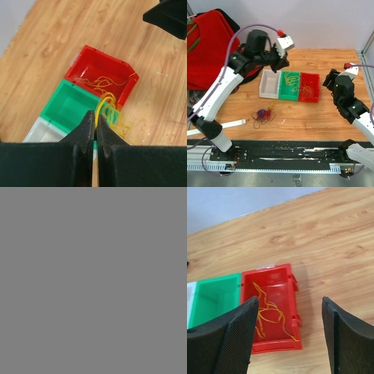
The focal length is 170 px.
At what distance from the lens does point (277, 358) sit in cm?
37.5

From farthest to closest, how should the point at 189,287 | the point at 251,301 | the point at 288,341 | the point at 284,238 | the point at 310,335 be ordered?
the point at 284,238
the point at 189,287
the point at 310,335
the point at 288,341
the point at 251,301

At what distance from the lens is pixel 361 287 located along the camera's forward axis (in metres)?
0.38

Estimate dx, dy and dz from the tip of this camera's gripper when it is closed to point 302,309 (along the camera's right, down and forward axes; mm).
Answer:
(44, 51, 255)

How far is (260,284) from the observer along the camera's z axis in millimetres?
442

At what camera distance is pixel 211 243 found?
60.1cm

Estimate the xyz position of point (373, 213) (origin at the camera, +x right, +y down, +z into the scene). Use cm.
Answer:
(26.7, -19.2, 45.3)

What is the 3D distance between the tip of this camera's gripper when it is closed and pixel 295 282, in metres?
0.23

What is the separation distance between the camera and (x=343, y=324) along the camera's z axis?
3.24 inches

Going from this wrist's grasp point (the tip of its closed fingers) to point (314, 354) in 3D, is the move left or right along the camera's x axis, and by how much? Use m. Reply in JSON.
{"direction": "right", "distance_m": 0.064}

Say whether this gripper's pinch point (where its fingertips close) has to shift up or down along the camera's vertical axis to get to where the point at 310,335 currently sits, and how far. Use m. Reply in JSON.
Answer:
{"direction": "down", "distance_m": 0.106}

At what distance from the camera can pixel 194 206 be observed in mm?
566

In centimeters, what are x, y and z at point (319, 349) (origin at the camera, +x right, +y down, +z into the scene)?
(8.4, 14.9, 35.6)

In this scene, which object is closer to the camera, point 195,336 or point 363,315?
point 195,336

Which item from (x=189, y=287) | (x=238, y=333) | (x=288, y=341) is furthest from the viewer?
(x=189, y=287)

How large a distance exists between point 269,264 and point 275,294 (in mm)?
97

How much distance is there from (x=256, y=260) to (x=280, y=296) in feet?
0.47

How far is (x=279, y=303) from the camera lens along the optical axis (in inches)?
16.77

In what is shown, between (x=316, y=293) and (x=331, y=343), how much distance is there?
0.31 m

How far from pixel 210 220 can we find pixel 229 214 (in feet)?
0.24

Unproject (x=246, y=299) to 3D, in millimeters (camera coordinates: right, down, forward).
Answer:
(-75, 43, 383)

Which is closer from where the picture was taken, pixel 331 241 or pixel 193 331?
pixel 193 331

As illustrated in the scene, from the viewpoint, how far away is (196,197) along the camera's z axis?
0.54m

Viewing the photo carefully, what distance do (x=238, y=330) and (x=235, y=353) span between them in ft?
0.04

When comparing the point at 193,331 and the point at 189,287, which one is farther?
the point at 189,287

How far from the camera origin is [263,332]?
0.41 m

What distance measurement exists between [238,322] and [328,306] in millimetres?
60
